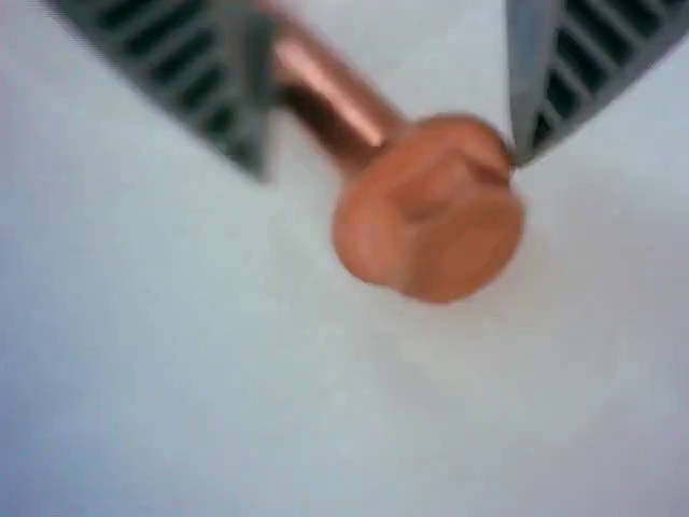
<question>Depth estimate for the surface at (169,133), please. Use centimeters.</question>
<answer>12.6 centimeters</answer>
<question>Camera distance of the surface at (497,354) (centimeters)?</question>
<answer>16.5 centimeters</answer>
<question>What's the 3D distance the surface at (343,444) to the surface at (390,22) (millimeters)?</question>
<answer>134 millimeters</answer>
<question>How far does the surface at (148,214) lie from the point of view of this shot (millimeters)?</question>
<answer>133 millimeters</answer>
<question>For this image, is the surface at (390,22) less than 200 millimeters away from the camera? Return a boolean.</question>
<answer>True</answer>
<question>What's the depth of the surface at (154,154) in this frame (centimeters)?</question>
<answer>12.7 centimeters</answer>
